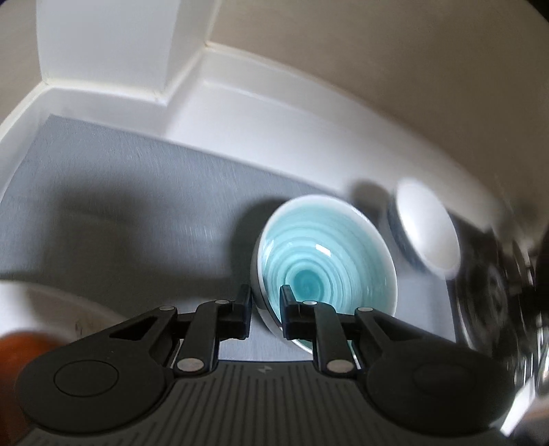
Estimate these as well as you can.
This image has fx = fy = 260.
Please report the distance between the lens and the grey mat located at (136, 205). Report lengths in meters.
0.18 m

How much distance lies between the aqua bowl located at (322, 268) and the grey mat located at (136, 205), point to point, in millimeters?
153 mm

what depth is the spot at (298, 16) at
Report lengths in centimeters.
23 cm

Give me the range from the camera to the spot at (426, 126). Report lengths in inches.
14 in

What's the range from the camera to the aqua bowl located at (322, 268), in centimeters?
19 cm

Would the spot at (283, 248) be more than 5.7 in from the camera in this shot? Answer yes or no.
yes

